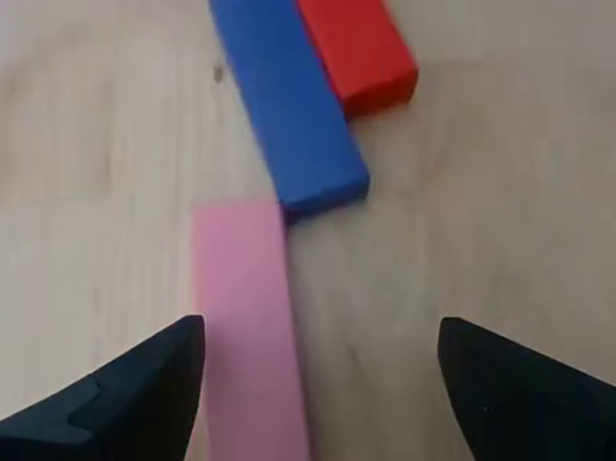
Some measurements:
My camera shows the long pink block at column 254, row 398; should I move up or down in this frame to point straight at it?
=> Down.
Does the TCP fall short of the red bar at column 367, row 56 after 1.4 inches along its heading? Reply YES or NO.
=> YES.
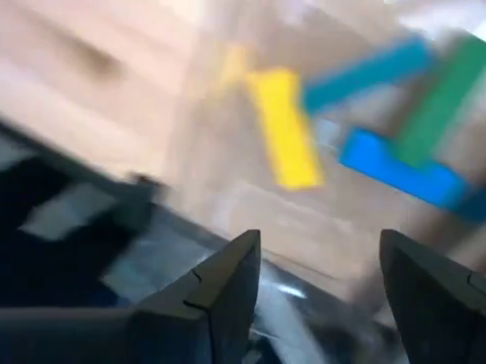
My camera shows the blue block at column 400, row 62; should I move up or down in this frame to point straight at it?
=> Up.
Does the TCP fall short of the blue block at column 400, row 62 after 2 inches along its heading? Reply YES or NO.
=> YES.
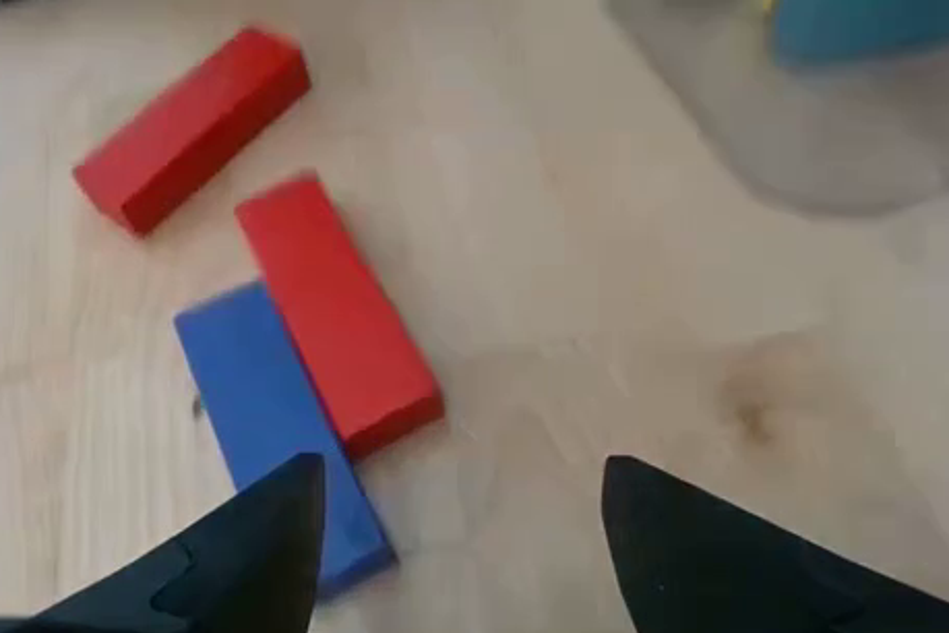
My camera shows the red bar at column 172, row 147; should I move up or down in this frame to point straight at it?
=> Up.
Does the TCP fall short of the red bar at column 172, row 147 after 9 inches along its heading? Reply YES or NO.
=> NO.
